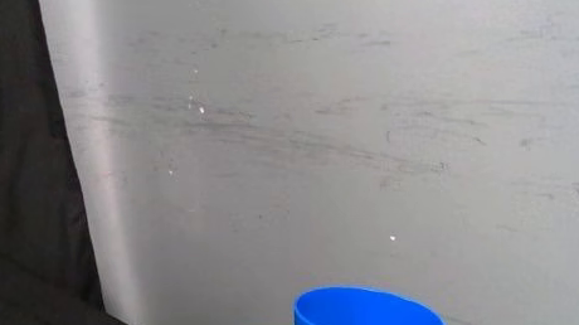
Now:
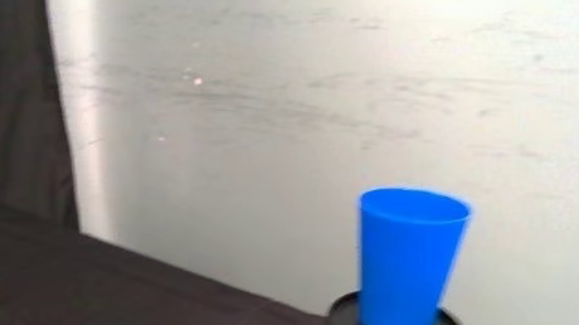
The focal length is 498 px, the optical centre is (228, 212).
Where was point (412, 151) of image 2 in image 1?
[440, 189]
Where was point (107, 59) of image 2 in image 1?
[114, 89]
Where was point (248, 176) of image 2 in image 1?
[260, 214]
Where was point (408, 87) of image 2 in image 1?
[431, 112]
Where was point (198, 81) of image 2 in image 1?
[201, 110]
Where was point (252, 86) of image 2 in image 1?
[256, 114]
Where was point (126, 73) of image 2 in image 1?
[133, 103]
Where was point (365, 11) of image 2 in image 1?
[375, 24]
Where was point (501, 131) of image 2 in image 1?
[551, 165]
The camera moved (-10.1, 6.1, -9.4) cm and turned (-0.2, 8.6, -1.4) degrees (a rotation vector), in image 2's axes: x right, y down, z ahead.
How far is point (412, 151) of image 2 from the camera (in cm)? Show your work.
In image 1: (440, 189)
Lens distortion: small
With the camera's turn undone = (440, 189) rotated by (0.2, -8.6, 1.4) degrees = (357, 192)
Disparity in x = 357 − 412 = -55 px
Pixels from centre = 357 − 228 = 129 px
Depth = (focal length × move right − pixels from centre × move ahead) / disparity = (498 × (-10.1) − 129 × (-9.4)) / (-55) = (-5029.8 − (-1212.6)) / (-55) = -3817.2 / (-55) = 69.4 cm
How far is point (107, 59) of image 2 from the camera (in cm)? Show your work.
In image 1: (114, 89)
Lens distortion: small
With the camera's turn undone = (114, 89) rotated by (0.2, -8.6, 1.4) degrees = (35, 77)
Disparity in x = 35 − 107 = -72 px
Pixels from centre = 35 − 228 = -193 px
Depth = (focal length × move right − pixels from centre × move ahead) / disparity = (498 × (-10.1) − (-193) × (-9.4)) / (-72) = (-5029.8 − 1814.2) / (-72) = -6844 / (-72) = 95.1 cm
